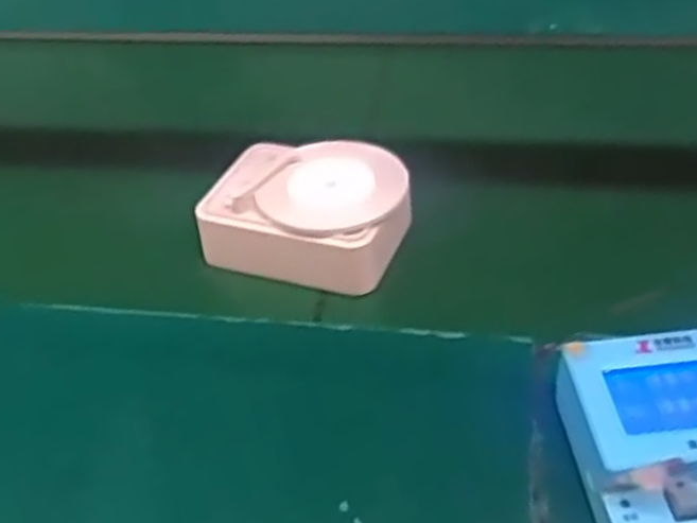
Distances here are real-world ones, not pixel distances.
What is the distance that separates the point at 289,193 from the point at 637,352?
25.1 centimetres

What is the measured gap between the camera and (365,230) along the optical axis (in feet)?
1.757

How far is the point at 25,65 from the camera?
1.372m

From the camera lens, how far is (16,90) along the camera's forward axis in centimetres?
138.5

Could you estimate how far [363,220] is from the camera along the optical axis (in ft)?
1.774

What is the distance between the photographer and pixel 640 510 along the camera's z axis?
0.373 m

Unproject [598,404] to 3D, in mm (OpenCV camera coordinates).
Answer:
(117, 67, 397)

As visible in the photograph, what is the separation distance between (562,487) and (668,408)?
64 mm

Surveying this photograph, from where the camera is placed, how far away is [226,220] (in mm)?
556

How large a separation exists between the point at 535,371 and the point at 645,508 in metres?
0.119

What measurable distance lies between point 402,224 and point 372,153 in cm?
5.9

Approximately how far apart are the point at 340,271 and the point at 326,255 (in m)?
0.014

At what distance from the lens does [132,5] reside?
143.8 cm

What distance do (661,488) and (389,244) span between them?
0.812 ft

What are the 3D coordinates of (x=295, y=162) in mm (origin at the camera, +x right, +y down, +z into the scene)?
(-37, -69, 589)

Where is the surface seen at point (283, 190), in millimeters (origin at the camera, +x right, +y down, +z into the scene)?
(-43, -48, 568)

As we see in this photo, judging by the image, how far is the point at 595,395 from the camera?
15.76 inches

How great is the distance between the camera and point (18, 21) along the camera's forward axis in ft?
4.964
